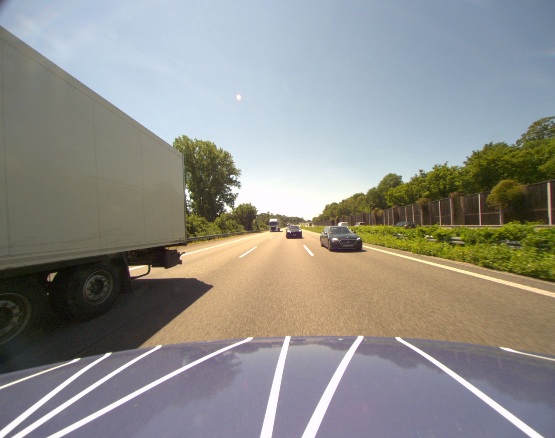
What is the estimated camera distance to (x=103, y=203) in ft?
13.5

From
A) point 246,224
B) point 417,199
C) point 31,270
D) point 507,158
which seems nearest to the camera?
point 31,270

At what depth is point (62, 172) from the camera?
135 inches

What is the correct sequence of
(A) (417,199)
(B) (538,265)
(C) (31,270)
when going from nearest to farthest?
(C) (31,270)
(B) (538,265)
(A) (417,199)

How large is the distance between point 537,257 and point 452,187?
3952 centimetres

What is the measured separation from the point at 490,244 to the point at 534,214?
26.8 meters

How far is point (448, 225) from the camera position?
35.5 m

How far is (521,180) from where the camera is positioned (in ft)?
85.8

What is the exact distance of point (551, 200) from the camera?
21.3 meters

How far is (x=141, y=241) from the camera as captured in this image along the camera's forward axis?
5046mm

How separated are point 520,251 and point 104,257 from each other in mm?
11352

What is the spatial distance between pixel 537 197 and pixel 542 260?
28058mm

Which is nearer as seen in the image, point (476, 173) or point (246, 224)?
point (476, 173)

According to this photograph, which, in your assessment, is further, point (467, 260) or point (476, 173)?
point (476, 173)

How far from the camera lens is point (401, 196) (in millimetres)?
54875

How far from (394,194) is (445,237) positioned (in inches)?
2078

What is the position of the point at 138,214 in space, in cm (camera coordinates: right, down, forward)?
(-310, -8, 500)

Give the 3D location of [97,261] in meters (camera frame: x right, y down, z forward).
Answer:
(-3.13, 0.75, 3.87)

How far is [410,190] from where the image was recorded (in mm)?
47618

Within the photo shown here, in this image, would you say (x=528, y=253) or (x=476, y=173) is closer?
(x=528, y=253)

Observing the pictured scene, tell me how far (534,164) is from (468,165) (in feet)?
23.3

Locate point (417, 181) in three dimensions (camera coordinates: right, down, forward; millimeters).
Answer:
(31076, -8249, 46570)

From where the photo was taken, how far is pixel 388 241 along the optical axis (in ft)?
46.9
